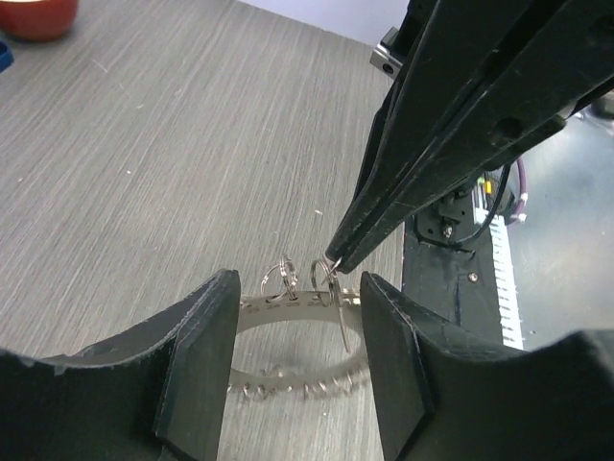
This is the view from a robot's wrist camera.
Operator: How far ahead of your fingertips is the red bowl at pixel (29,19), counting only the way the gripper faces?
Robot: 34.2 cm
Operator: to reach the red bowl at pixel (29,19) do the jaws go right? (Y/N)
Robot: N
